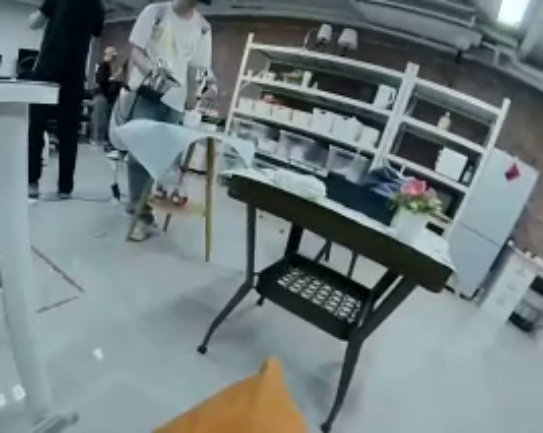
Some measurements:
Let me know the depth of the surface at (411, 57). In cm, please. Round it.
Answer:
The depth is 374cm.
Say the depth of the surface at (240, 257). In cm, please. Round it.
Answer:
It's 207cm away.
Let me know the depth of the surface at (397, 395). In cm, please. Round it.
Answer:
Around 119cm.
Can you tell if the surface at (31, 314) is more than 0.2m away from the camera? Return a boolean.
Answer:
True
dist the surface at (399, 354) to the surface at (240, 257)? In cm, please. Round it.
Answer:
Around 116cm.
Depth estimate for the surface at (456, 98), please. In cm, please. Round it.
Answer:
Its depth is about 325cm.
